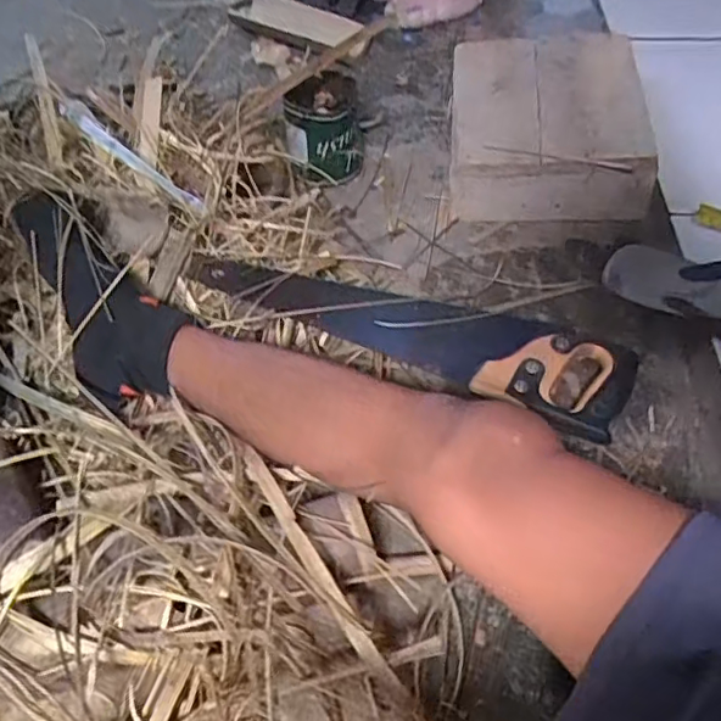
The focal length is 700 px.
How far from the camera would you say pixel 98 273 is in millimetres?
674

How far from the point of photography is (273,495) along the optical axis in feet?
1.860

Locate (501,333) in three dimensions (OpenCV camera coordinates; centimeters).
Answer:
(14.8, -2.9, 73.4)

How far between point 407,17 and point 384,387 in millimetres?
798

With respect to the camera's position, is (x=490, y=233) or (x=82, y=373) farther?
(x=490, y=233)

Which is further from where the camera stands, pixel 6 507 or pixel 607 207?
pixel 607 207

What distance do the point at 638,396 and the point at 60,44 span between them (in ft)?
3.457

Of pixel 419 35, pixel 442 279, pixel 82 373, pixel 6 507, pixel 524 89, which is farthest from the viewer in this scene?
pixel 419 35

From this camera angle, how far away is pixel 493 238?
33.37 inches

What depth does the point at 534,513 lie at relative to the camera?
1.500 ft

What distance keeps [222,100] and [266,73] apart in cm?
12.6

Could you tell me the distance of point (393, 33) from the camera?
1064mm

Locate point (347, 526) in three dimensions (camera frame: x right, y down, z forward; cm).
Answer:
(-1.0, 13.2, 55.2)

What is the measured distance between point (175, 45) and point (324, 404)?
688mm

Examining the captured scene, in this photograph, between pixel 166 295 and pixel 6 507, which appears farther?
pixel 166 295

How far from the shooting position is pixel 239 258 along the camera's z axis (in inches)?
29.58

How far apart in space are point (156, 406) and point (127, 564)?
0.213 meters

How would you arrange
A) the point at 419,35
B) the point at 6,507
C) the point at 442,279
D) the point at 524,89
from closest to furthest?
1. the point at 6,507
2. the point at 442,279
3. the point at 524,89
4. the point at 419,35

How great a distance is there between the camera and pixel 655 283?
2.345 ft

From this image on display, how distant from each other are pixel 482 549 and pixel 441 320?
297 mm

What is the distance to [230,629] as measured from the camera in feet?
1.646

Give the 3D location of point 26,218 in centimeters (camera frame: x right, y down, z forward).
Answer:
(-32.8, -13.9, 68.3)

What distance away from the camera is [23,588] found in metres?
0.531
